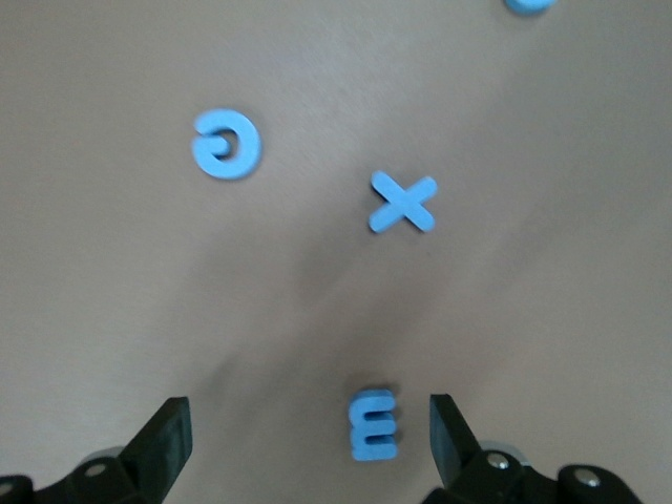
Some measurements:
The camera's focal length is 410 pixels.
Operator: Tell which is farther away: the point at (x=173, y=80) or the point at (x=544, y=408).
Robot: point at (x=544, y=408)
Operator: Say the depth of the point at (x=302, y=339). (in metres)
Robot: 0.214
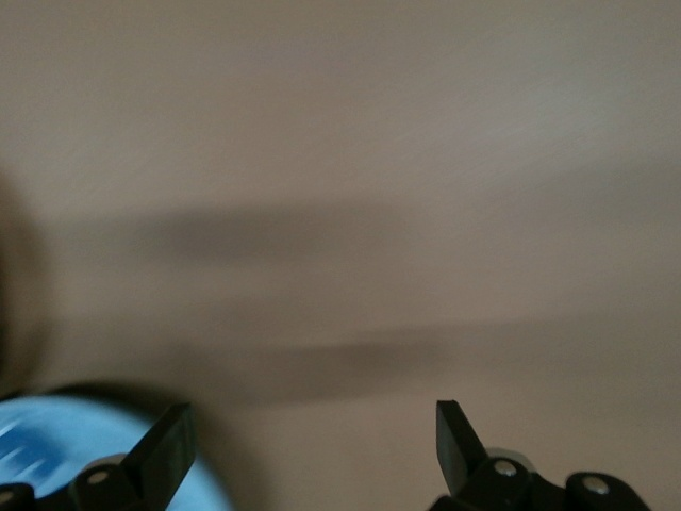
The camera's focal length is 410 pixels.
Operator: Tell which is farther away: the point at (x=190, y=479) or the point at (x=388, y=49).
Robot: point at (x=190, y=479)
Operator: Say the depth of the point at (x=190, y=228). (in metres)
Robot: 0.224
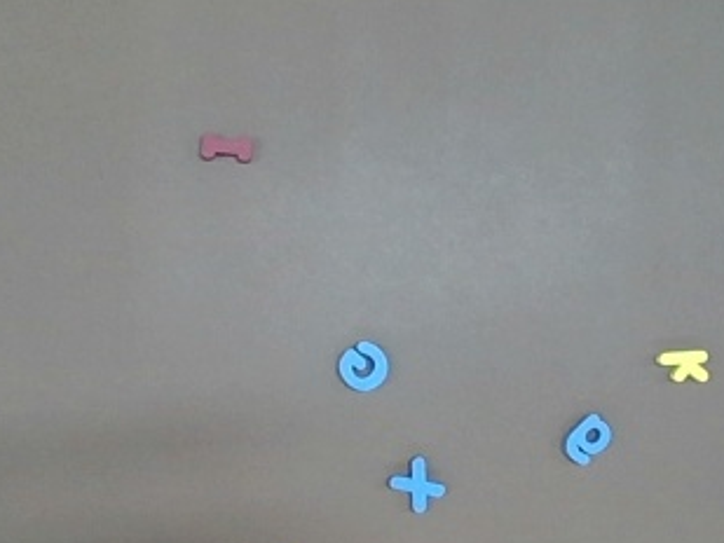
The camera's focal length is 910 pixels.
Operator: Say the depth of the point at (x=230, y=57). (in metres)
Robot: 0.612
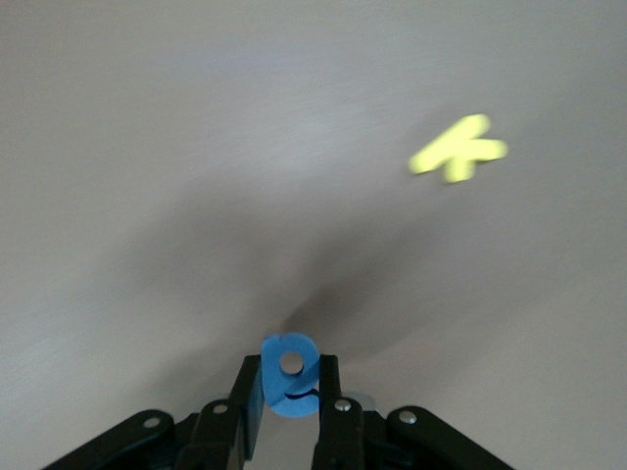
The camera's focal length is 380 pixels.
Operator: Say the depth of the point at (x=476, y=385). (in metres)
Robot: 0.173
